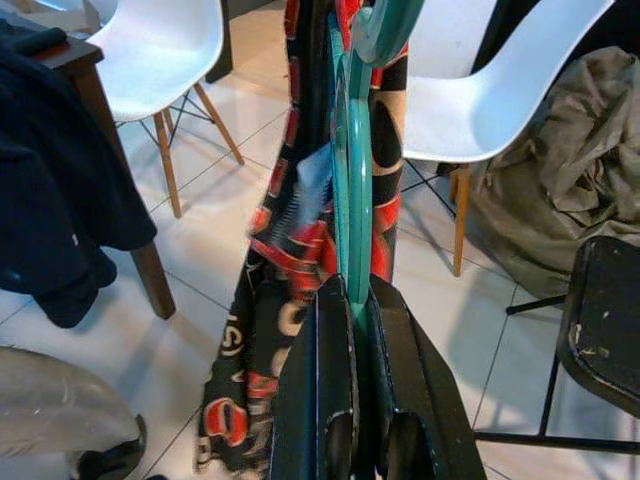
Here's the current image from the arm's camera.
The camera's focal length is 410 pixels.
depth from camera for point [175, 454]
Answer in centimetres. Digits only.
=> 81.3
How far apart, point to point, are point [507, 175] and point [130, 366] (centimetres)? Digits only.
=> 105.7
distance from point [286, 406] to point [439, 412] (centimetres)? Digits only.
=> 2.5
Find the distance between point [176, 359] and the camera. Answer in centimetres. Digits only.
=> 94.2
